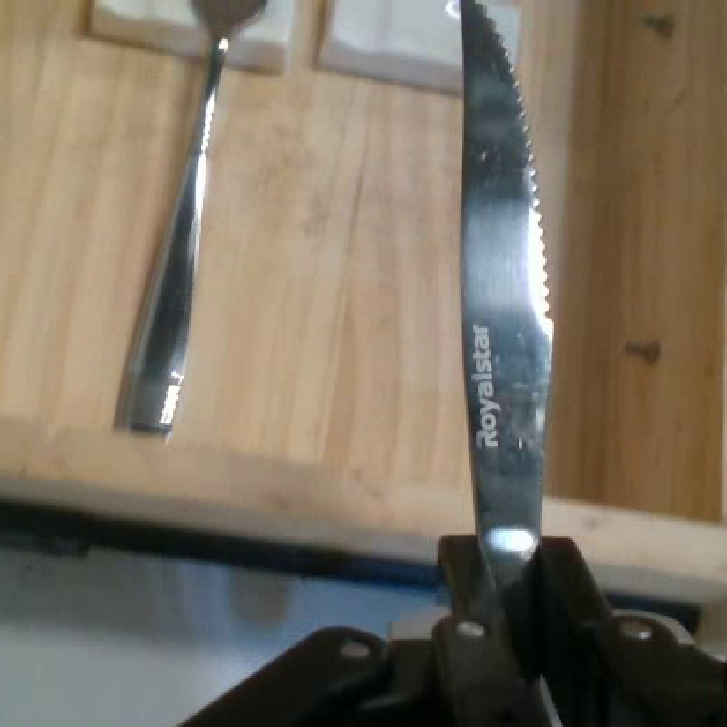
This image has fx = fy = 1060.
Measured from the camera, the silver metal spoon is 0.37 metres away.
